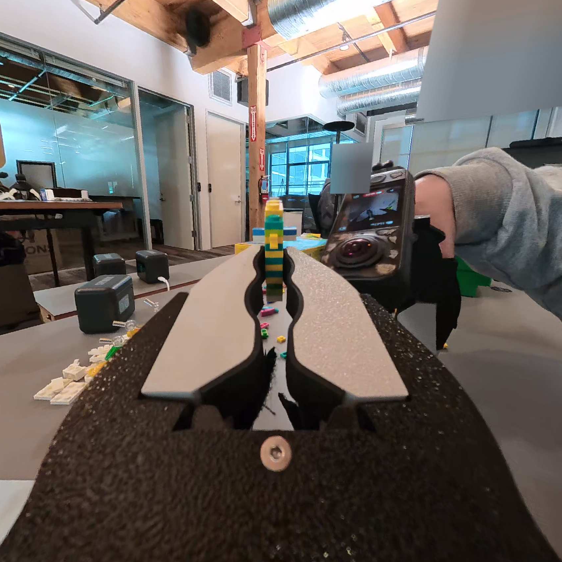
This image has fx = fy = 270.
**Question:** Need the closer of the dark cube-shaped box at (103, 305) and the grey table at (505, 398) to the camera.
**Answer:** The grey table

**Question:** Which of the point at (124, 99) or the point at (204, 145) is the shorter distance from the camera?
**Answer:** The point at (124, 99)

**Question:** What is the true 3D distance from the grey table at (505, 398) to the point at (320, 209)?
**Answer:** About 2.195 meters

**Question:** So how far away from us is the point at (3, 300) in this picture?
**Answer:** About 0.398 meters

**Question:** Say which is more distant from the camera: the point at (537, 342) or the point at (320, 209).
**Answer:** The point at (320, 209)

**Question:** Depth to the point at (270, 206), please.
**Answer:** About 0.115 meters

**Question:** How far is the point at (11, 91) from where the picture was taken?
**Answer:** About 2.582 meters

